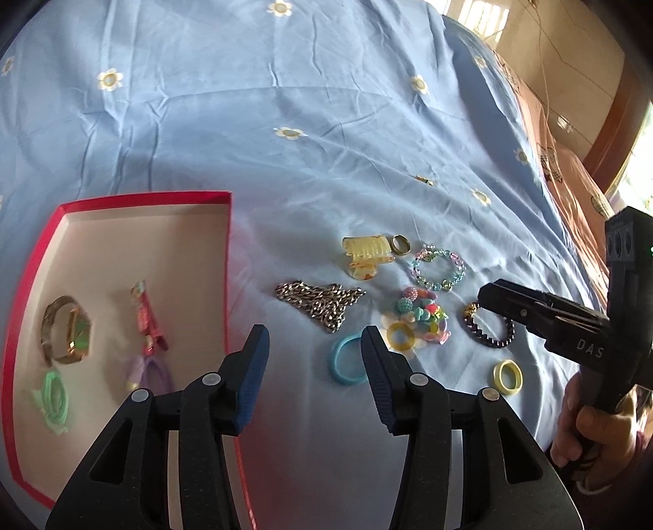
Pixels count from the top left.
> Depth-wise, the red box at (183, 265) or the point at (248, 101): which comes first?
In the depth comparison of the red box at (183, 265) and the point at (248, 101), the closer one is the red box at (183, 265).
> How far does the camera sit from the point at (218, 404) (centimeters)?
Seen from the camera, the point at (218, 404) lies at a depth of 7cm.
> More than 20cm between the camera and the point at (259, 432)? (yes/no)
no
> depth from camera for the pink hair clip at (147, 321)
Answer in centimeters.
The z-distance from the camera to the pink hair clip at (147, 321) is 15cm.
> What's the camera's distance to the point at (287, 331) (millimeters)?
The depth of the point at (287, 331) is 178mm.
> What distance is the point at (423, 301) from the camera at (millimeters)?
Measured from the camera, the point at (423, 301) is 209mm away.
